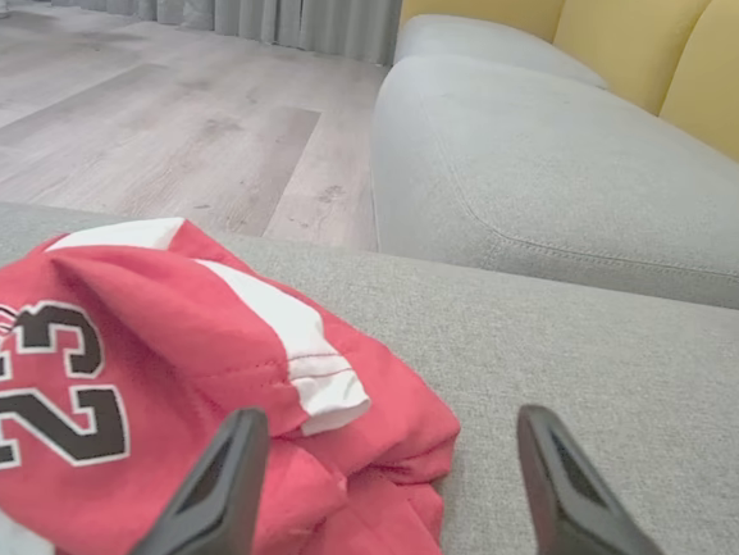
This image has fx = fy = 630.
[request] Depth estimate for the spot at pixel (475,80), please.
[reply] 118.8cm
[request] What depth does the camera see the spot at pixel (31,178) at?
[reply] 138.9cm
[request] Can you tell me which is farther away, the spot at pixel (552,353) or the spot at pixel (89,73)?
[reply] the spot at pixel (89,73)
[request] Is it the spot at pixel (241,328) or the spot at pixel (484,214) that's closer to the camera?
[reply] the spot at pixel (241,328)
